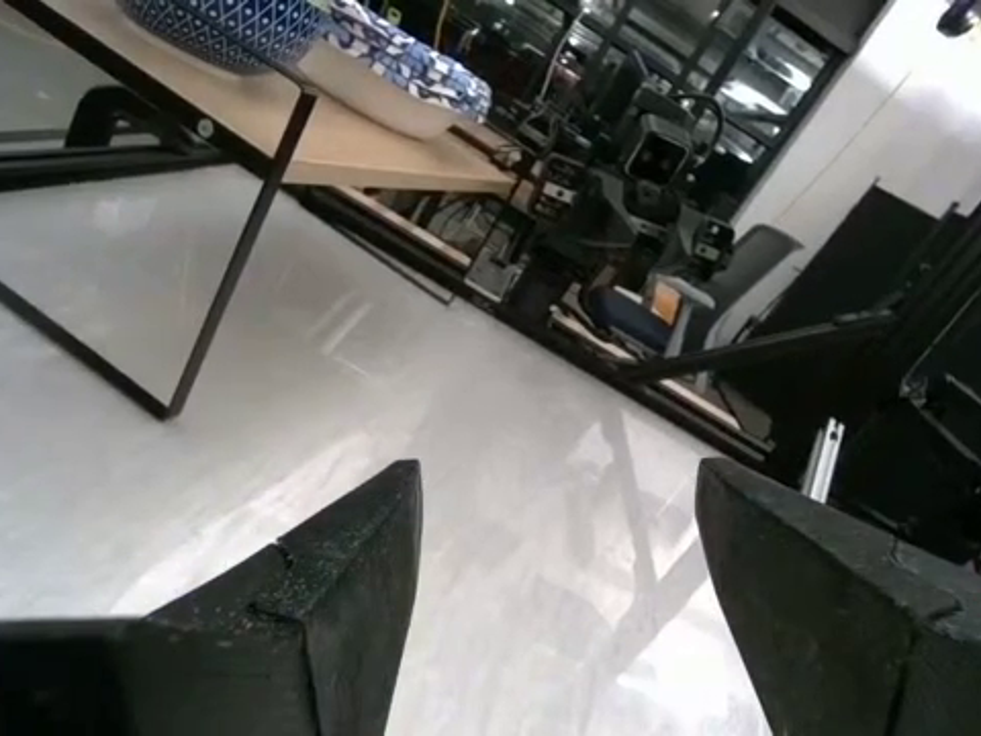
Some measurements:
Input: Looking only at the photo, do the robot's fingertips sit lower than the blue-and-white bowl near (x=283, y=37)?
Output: Yes.
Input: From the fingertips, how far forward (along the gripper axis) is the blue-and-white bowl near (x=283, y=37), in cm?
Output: Still 28.3cm.
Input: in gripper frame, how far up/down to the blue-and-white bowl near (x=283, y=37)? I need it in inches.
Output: Go 4.1in up.
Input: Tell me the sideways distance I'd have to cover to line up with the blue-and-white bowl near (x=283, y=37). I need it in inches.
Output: I'd say 4.9in to the left.
